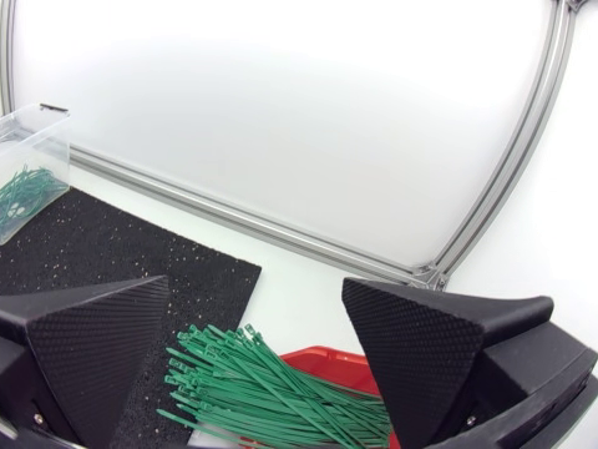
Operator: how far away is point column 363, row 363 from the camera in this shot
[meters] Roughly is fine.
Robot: I'd say 0.30m.
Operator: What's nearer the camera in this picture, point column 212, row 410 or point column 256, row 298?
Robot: The nearer one is point column 212, row 410.
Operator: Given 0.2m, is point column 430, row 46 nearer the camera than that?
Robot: No.
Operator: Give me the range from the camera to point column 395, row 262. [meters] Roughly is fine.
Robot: Estimated at 0.60m.
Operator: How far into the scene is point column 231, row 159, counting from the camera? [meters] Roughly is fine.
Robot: About 0.54m from the camera.
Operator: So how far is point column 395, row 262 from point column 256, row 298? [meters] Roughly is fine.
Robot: They're about 0.32m apart.
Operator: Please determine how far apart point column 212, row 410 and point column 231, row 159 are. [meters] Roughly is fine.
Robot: That's roughly 0.44m.
